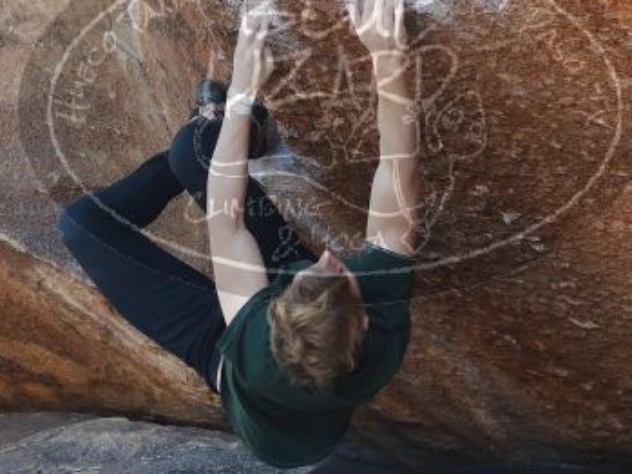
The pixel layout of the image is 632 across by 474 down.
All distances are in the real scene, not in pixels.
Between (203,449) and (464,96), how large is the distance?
1.66 metres

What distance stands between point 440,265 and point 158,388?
1.34 meters

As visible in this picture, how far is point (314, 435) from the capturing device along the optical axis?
306cm

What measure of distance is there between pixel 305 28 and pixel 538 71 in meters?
0.47

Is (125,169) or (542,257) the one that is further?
(125,169)

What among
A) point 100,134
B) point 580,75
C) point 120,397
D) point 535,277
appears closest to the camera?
point 580,75

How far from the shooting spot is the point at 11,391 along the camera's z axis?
5130mm

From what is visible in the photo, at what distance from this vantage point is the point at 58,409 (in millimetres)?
5068

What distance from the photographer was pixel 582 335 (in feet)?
11.6

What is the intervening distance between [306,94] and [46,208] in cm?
121

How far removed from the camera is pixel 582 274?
10.9 feet

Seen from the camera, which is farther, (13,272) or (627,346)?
(13,272)

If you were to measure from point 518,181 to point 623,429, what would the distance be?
34.5 inches

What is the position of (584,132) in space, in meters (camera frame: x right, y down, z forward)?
(0.48, -0.19, 2.97)

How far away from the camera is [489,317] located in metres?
3.64

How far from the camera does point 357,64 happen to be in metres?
3.15

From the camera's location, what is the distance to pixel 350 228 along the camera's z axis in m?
3.59

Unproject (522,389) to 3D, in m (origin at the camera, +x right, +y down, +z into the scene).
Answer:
(0.48, 0.35, 3.85)

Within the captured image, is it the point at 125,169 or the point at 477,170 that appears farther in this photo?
the point at 125,169

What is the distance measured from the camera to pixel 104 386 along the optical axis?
481 centimetres

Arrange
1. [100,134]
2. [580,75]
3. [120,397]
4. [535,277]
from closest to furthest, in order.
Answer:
[580,75] → [535,277] → [100,134] → [120,397]

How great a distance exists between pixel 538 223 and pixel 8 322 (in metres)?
1.99

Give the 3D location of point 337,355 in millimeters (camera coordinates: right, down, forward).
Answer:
(37, 200, 2809)
